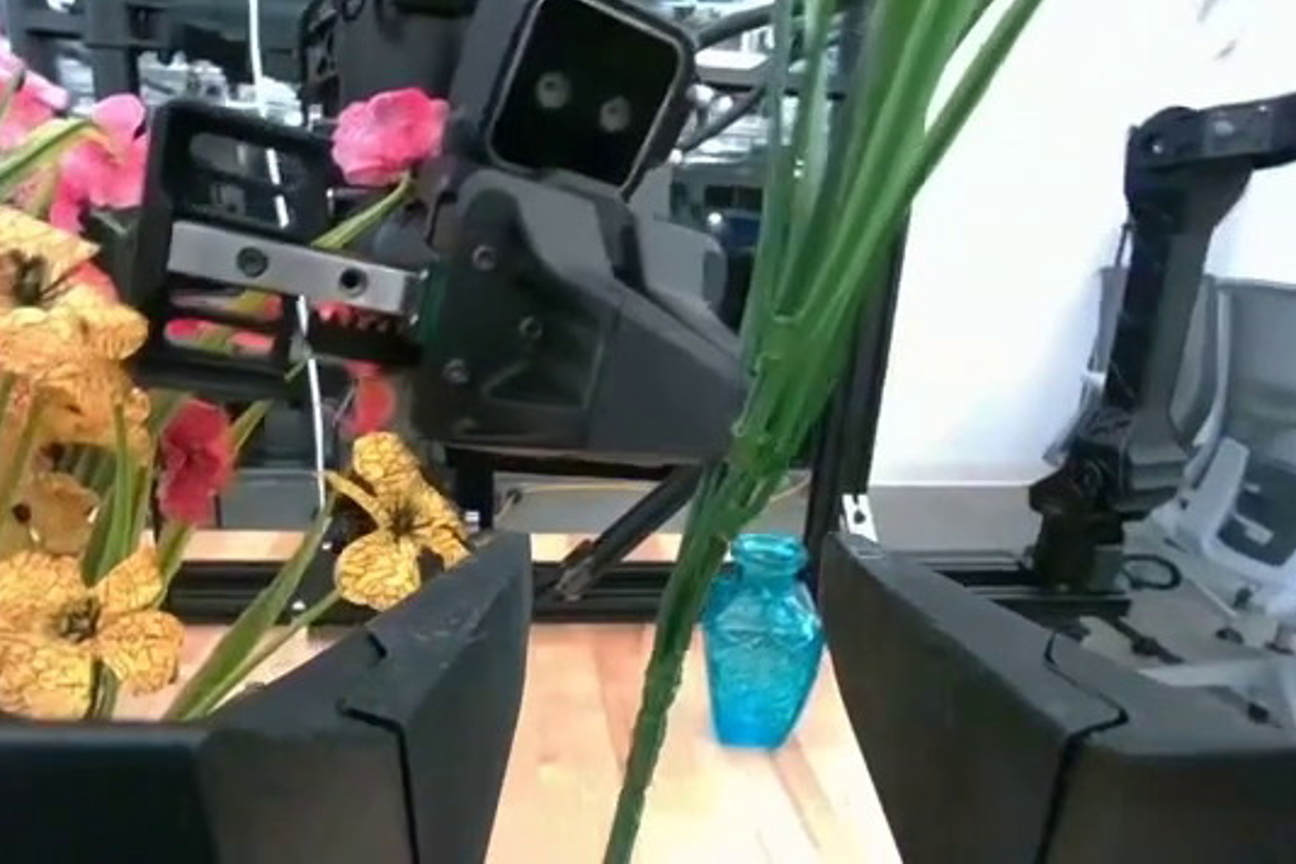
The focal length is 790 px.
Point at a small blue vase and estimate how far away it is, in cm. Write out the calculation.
Pixel: (760, 612)
Edge pixels: (753, 534), (773, 749)
Size in the image = sqrt((773 - 753)^2 + (749 - 534)^2) = 216 px
True size ≈ 13.6 cm
Distance from the camera = focal length * true size / size in the image = 790 * 13.6 / 216 = 49.7 cm
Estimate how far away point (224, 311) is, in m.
0.15
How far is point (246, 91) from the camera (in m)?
0.91
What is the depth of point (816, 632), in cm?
46.4
